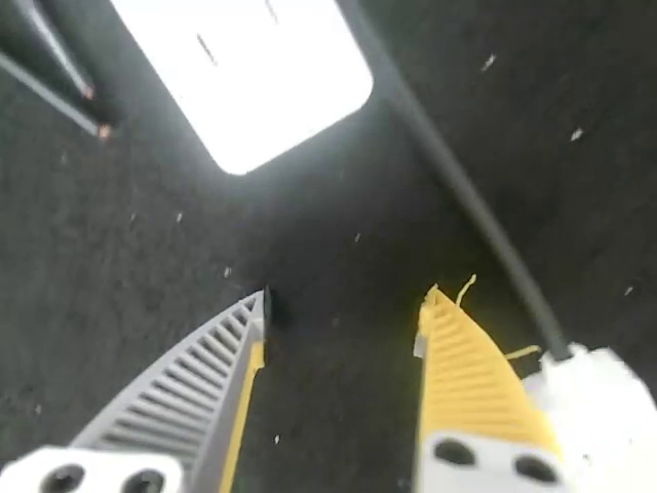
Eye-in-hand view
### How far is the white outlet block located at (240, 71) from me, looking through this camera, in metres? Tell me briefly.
The white outlet block located at (240, 71) is at a depth of 0.073 m.

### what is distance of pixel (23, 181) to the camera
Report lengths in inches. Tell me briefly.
Pixel (23, 181) lies at roughly 3.9 in from the camera.

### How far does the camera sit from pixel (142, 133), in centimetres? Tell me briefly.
Pixel (142, 133) is at a depth of 9.5 cm.

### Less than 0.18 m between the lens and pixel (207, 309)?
yep

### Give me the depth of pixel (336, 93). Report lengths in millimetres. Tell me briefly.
In camera coordinates, pixel (336, 93) has a depth of 74 mm.

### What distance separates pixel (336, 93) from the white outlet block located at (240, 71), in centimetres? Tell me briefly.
From pixel (336, 93) to the white outlet block located at (240, 71) it is 1.5 cm.

